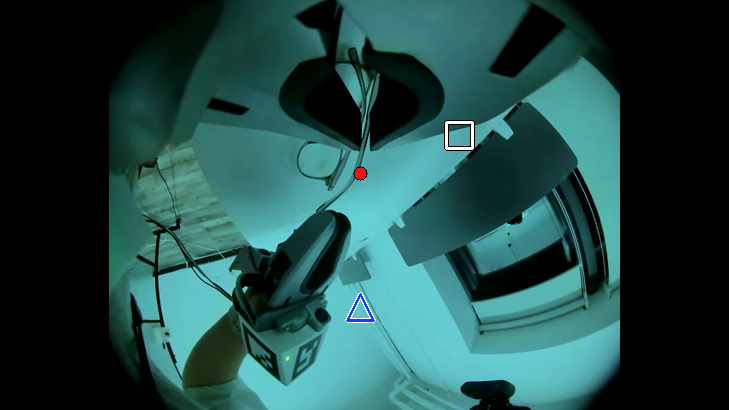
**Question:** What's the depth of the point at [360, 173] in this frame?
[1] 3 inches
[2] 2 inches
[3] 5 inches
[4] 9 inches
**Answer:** [4]

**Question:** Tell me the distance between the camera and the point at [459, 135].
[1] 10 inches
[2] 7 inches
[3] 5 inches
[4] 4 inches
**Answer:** [1]

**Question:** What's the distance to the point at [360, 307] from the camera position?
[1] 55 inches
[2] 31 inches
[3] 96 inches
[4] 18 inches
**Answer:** [1]

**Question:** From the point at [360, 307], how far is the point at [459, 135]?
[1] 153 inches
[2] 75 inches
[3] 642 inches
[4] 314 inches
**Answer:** [2]

